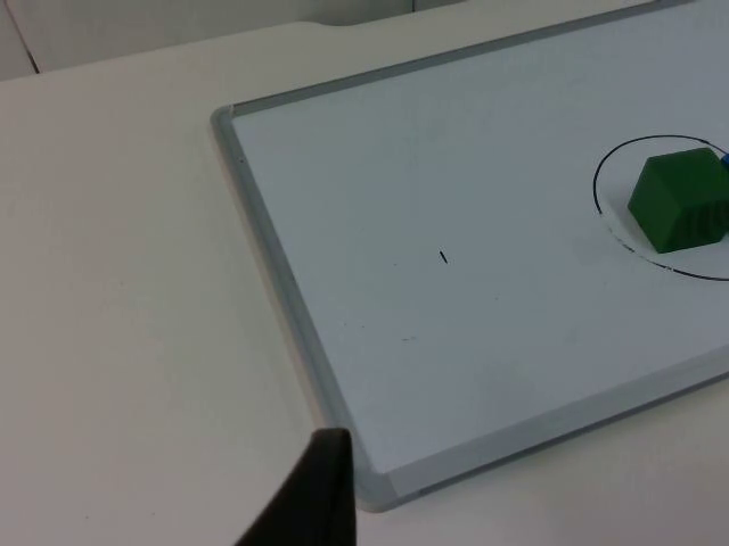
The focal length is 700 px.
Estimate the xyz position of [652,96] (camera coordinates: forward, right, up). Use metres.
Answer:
(0.630, 0.252, 0.169)

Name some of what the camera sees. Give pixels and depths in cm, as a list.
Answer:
- green cube [682, 203]: 47.5 cm

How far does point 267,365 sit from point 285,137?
23.6cm

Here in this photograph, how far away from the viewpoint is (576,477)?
0.404 m

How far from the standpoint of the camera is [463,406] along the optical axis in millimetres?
434

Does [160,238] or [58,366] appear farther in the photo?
[160,238]

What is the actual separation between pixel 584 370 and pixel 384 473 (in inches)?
5.76

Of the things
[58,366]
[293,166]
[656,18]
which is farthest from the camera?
[656,18]

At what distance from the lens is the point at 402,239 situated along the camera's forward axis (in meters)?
0.527

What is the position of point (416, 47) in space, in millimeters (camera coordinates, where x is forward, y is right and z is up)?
(698, 46, 237)

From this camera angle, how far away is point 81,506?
15.79 inches

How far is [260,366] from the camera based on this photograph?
1.504ft

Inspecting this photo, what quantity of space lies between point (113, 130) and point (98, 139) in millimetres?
16

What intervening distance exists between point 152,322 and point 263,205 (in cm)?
13.2

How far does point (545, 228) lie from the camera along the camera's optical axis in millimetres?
529

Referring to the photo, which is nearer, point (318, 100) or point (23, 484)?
point (23, 484)

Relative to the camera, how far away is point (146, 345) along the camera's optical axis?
1.550 feet

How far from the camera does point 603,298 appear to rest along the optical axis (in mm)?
485
